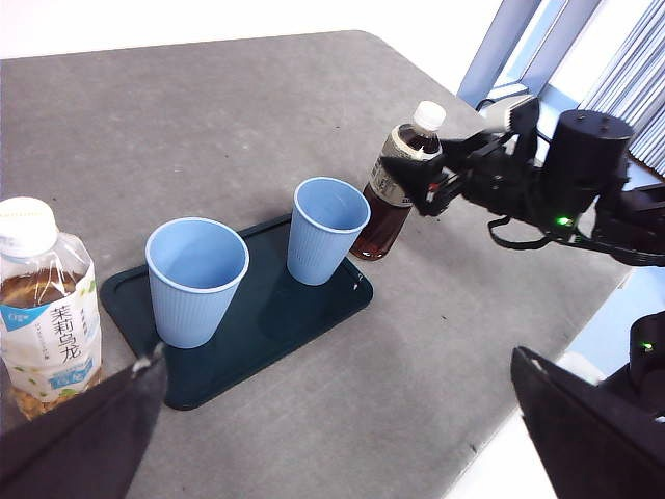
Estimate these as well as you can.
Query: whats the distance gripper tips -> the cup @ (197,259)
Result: 13.8 in
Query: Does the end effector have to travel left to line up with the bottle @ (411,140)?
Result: no
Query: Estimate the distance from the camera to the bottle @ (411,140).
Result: 20.3 in
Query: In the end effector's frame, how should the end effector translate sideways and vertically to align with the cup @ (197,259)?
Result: 5.3 in left / 3.7 in down
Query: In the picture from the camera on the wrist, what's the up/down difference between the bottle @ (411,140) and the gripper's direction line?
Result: 0.1 in up
